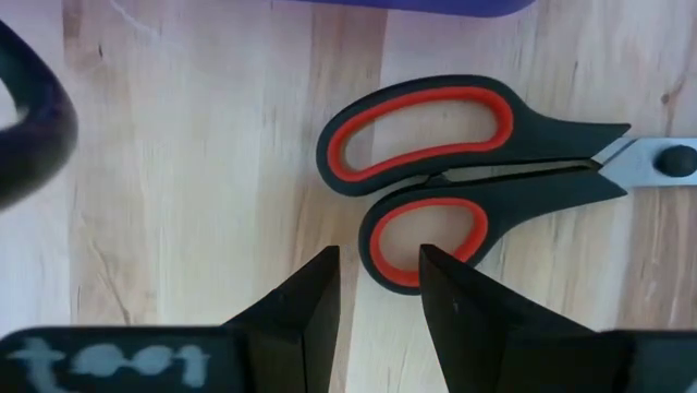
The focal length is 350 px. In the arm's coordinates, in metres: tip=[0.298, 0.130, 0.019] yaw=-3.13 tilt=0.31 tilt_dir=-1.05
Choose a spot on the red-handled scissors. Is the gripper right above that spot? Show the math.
Red-handled scissors: at (478, 163)
Where the gripper would land: (387, 246)
Error right in the picture: about 0.031 m
Error up in the picture: about 0.030 m
Picture right, in the arm's axes = (cos(yaw), sin(yaw)) = (cos(-3.13), sin(-3.13)) = (-1.000, -0.012)
Picture up, in the arm's axes = (-sin(yaw), cos(yaw)) = (0.012, -1.000)
Move = error right * picture right + error up * picture up = 0.031 * (-1.000, -0.012) + 0.030 * (0.012, -1.000) = (-0.031, -0.030) m
Goal = tip + move = (0.298, 0.130) + (-0.031, -0.030) = (0.267, 0.100) m
Distance to move = sqrt((-0.031)^2 + (-0.030)^2) = 0.043 m
Lined up (within 0.02 m)? 0.043 >= 0.02, so no
